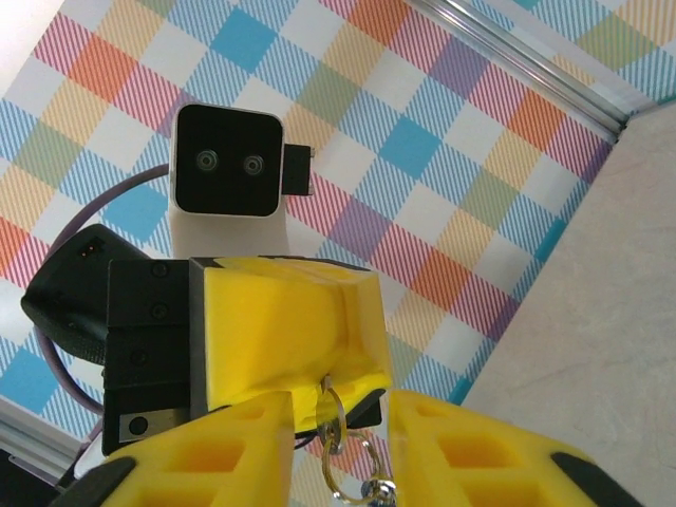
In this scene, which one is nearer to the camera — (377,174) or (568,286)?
(568,286)

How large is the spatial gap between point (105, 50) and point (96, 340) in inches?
27.64

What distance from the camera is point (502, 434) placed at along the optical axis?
7.0 centimetres

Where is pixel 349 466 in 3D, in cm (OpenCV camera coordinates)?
(2.9, 38.6, 75.4)

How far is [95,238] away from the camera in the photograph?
0.210m

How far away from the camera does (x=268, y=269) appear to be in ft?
0.361

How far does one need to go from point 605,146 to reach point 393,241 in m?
0.452

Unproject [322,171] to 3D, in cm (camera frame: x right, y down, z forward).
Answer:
(-1.8, -14.9, 74.2)

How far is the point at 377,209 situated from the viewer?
750 mm

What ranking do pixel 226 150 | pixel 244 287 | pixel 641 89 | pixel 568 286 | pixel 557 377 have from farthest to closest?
pixel 641 89 → pixel 568 286 → pixel 557 377 → pixel 226 150 → pixel 244 287

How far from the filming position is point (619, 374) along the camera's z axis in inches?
17.60

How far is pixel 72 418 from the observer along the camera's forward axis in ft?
2.348

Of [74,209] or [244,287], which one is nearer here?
[244,287]

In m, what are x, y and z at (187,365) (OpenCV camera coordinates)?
(-0.051, 0.039, 0.146)

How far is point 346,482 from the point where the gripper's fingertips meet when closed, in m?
0.764

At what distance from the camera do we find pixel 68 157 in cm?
71.0

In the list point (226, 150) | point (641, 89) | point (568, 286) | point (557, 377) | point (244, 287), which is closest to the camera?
point (244, 287)

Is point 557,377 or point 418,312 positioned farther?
point 418,312

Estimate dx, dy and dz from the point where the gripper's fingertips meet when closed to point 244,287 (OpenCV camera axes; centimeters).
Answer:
(-2.2, -2.7, 0.6)

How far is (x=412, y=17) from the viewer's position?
2.465 ft

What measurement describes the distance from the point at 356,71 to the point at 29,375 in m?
0.783

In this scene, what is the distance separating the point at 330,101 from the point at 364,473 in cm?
67.9

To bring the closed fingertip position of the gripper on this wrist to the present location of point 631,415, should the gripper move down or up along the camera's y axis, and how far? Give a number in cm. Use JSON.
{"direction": "down", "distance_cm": 12.5}

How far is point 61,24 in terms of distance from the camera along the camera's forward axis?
0.707 meters

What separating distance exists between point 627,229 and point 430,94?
0.394 m

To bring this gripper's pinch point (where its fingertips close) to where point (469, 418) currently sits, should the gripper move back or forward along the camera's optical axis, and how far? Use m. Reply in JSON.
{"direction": "back", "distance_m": 0.018}

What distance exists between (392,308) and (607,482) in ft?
2.310
